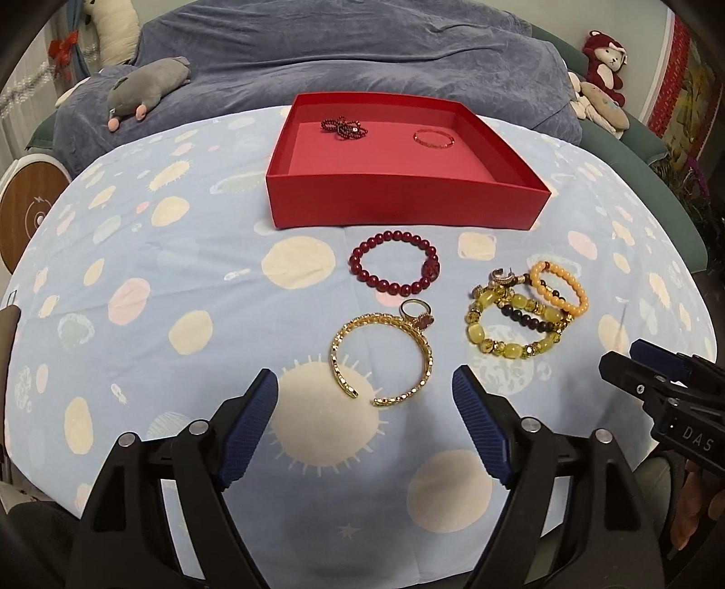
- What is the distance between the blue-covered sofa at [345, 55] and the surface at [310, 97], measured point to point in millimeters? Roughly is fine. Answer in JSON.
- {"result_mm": 909}
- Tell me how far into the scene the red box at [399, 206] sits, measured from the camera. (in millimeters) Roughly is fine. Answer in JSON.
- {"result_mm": 207}
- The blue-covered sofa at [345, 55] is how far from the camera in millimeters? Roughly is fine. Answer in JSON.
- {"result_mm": 849}
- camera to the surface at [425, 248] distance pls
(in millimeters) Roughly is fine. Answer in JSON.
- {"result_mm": 210}
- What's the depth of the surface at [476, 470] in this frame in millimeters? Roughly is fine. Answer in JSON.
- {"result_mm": 124}
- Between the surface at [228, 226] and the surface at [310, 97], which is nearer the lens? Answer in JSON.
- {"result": "surface at [228, 226]"}
